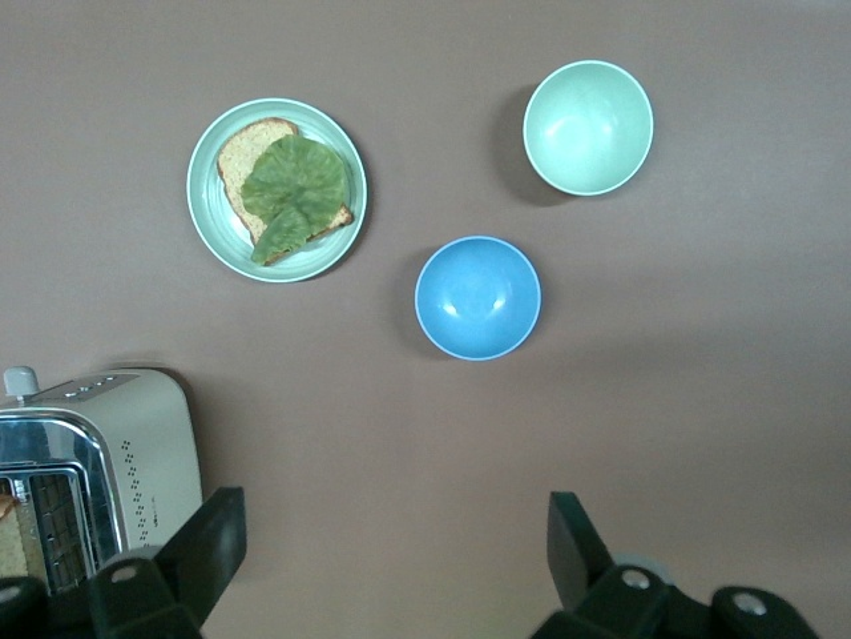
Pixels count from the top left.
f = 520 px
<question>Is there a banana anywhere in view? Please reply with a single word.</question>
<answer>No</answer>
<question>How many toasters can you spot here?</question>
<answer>Just one</answer>
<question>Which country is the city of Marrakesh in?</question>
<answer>Marrakesh is in Morocco.</answer>
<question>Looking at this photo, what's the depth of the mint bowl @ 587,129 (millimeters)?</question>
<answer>575 millimetres</answer>
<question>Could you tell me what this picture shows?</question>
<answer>A robot gripper's view looks down on a grayish-brown surface with a green leaf on bread on a mint plate, a mint bowl, a blue bowl and a toaster holding bread.</answer>
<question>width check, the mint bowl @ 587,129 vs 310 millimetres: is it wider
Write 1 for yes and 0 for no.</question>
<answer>0</answer>
